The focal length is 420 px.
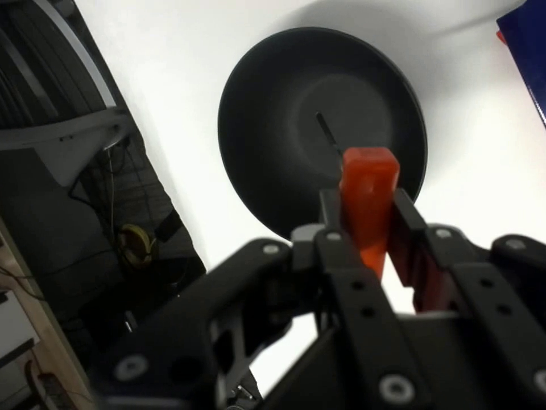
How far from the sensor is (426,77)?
0.334 metres

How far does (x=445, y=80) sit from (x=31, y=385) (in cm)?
245.9

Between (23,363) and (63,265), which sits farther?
(63,265)

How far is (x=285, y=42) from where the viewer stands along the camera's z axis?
0.332 metres

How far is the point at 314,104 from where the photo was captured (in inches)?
15.02

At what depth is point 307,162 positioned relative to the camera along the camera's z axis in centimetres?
40.6

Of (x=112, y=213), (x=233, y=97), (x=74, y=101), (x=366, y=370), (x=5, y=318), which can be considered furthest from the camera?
(x=112, y=213)

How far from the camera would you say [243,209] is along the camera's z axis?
1.564 feet

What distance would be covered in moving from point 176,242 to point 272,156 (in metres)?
1.626

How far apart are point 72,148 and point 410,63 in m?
1.753

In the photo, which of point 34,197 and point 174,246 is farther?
point 34,197

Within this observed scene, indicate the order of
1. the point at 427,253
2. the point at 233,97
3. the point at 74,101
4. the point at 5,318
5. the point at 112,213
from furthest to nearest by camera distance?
1. the point at 112,213
2. the point at 5,318
3. the point at 74,101
4. the point at 233,97
5. the point at 427,253

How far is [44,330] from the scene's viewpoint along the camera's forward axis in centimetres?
189.0

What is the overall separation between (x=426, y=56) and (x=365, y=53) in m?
0.056

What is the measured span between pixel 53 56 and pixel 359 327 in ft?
5.909

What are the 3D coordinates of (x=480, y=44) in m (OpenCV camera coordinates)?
(0.157, -0.121, 0.306)

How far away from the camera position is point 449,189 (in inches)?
13.99

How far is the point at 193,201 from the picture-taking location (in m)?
0.512

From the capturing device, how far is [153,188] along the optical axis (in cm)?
202.8

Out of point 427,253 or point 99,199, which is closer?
point 427,253

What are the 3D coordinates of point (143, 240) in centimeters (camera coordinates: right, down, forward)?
(-62.2, 17.2, 206.8)

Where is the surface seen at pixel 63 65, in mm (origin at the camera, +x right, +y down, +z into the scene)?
(-761, -512, 1590)

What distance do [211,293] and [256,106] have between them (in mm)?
303
